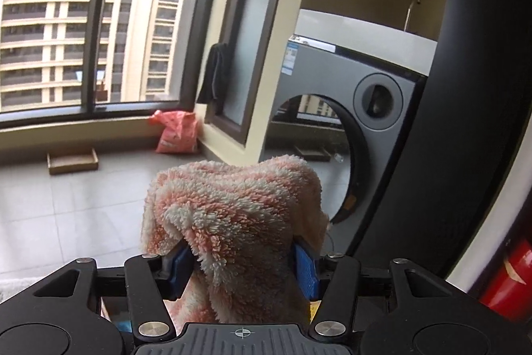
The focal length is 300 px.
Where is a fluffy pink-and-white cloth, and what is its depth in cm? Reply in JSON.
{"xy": [237, 202], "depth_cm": 13.0}
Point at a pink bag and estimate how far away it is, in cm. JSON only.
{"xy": [177, 132], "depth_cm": 177.6}
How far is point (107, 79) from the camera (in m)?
1.611
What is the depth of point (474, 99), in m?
0.621
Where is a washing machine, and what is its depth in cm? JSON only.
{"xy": [361, 130], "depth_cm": 92.8}
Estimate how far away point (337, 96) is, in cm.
99.4
